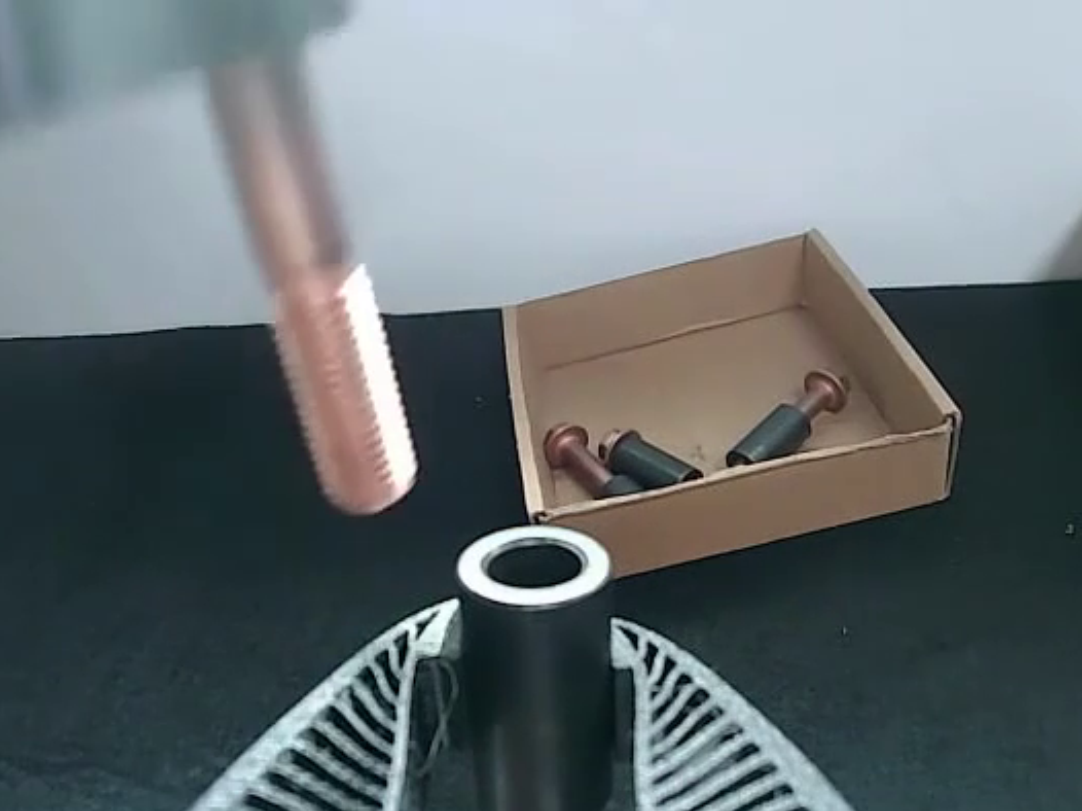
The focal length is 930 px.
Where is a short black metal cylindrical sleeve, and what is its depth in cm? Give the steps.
Pixel: (539, 713)
Opposite edges: (463, 682), (614, 679)
Span in the image = √((614 - 463)² + (682 - 679)²) = 151 px
Physical span ≈ 1.9 cm
Distance from the camera = focal length · physical span / span in the image = 930 · 1.9 / 151 = 11.7 cm
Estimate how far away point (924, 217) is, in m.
0.430
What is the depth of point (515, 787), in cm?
11.9
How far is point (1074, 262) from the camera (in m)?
0.429
